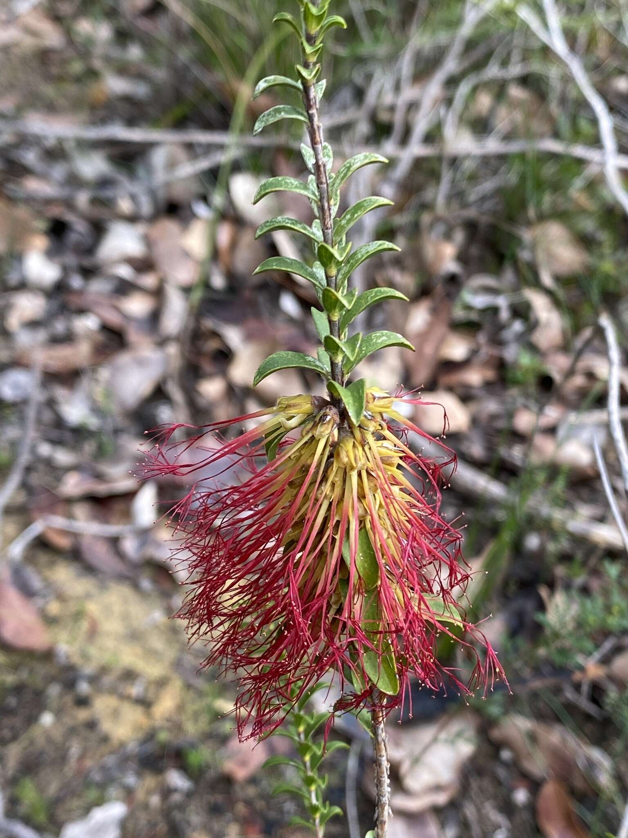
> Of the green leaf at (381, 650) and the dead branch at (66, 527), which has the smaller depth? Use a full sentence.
Comparing how far the green leaf at (381, 650) and the dead branch at (66, 527) are from the camera, the nearer is the green leaf.
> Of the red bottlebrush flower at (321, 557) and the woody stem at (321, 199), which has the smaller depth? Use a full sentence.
Comparing how far the red bottlebrush flower at (321, 557) and the woody stem at (321, 199) are from the camera, the nearer is the woody stem.
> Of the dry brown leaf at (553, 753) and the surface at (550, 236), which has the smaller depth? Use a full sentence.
Comparing how far the dry brown leaf at (553, 753) and the surface at (550, 236) are from the camera, the nearer is the dry brown leaf at (553, 753).
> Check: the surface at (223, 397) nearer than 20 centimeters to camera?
No
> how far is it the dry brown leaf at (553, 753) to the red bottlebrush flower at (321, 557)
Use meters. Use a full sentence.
The distance from the dry brown leaf at (553, 753) to the red bottlebrush flower at (321, 557) is 0.179 meters.
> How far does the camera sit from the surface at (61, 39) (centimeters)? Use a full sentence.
The distance from the camera to the surface at (61, 39) is 54.5 centimeters.
